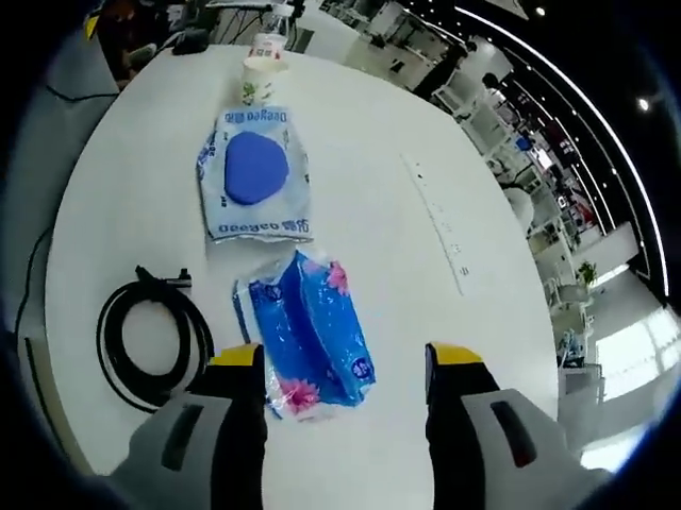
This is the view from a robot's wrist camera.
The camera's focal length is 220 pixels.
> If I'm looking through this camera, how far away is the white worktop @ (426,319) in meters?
0.268m
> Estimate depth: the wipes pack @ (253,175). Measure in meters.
0.226m
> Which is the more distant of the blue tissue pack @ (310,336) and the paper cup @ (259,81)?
the paper cup
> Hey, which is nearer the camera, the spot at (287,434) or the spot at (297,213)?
the spot at (287,434)
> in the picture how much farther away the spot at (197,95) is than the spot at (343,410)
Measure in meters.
0.072m
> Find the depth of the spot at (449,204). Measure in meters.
0.420m
